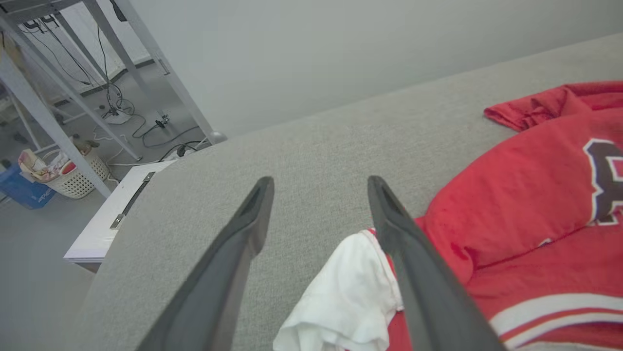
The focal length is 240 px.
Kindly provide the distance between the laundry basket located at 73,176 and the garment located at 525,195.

In the real scene, the laundry basket located at 73,176 and the garment located at 525,195 are separated by 145.3 centimetres, point to point.

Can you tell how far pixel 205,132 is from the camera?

Along the camera's viewing axis, pixel 205,132 is 65.6 centimetres out.

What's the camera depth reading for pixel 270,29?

Measured from the camera, pixel 270,29 is 48.8 centimetres away.

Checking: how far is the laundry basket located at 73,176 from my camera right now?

From where the picture was taken, the laundry basket located at 73,176 is about 99.5 centimetres away.

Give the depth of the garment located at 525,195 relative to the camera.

The photo places the garment located at 525,195 at a depth of 16.2 centimetres.

